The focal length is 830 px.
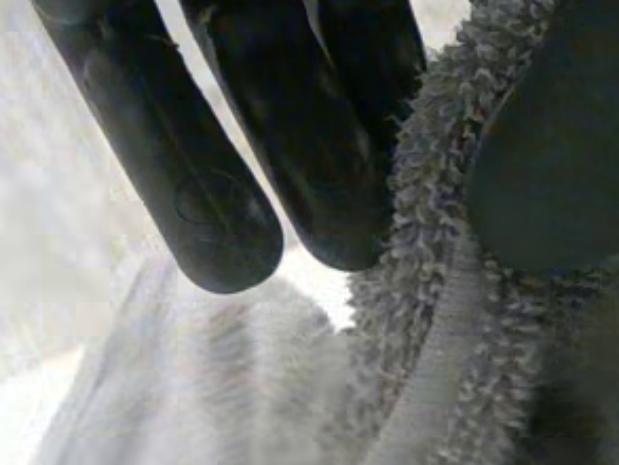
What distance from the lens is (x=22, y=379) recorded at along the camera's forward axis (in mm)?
683

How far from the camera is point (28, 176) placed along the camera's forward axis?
2.227 feet

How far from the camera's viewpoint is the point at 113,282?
704 millimetres

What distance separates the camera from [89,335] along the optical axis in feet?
2.300
